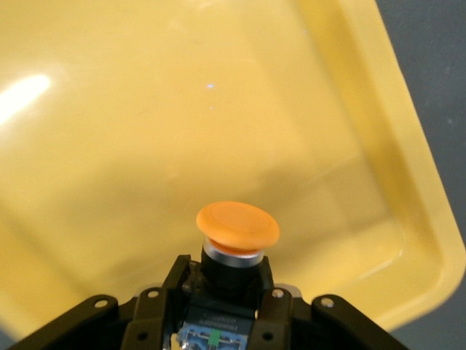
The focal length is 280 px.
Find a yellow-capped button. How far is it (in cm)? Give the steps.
Position in the image: (238, 227)
Opposite edges: (199, 227), (278, 227)
Apparent span = 278 - 199 = 79 px
True span: about 3.6 cm
Depth = focal length * true span / apparent span = 280 * 3.6 / 79 = 12.8 cm
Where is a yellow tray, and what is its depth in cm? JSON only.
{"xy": [172, 107], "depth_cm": 16.1}
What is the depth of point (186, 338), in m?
0.117
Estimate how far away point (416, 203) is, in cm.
17.3
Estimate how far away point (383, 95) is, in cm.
14.8
